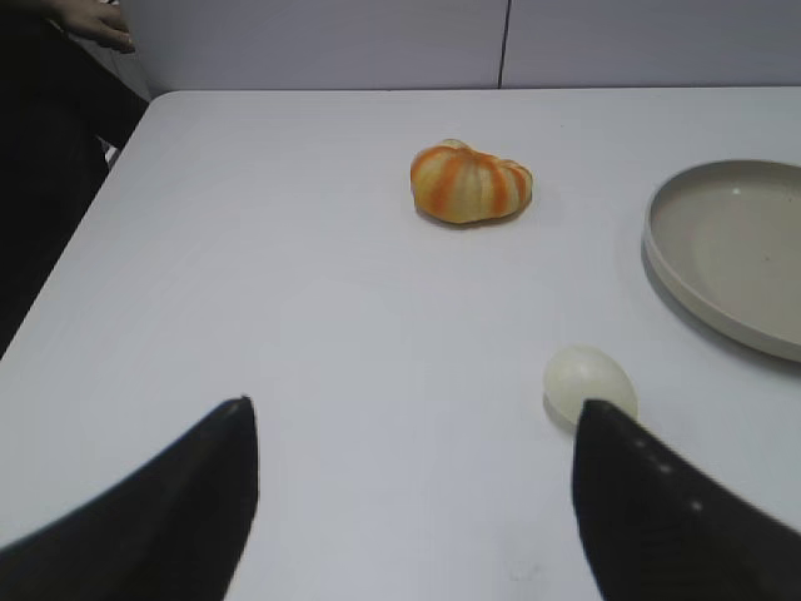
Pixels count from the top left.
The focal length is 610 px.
**Question:** right of the claw: the egg? True or false?
**Answer:** true

**Question:** How far does the camera sit from the plate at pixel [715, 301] (inches)?
**Answer:** about 17.9in

**Question:** Operator check: the plate left or right of TCP?
**Answer:** right

**Question:** In gripper-forward terms, how far away is the egg from the tips (inches)?
**Answer:** about 8.8in

